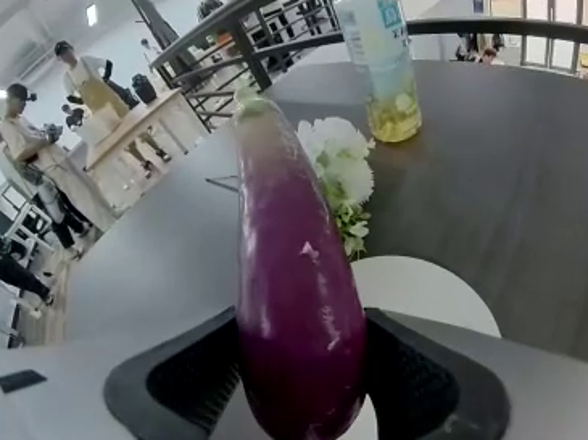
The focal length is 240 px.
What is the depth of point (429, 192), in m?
0.225
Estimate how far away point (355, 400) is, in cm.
7.2
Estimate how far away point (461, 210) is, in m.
0.199
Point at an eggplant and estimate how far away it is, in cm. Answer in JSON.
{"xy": [300, 315], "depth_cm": 7.2}
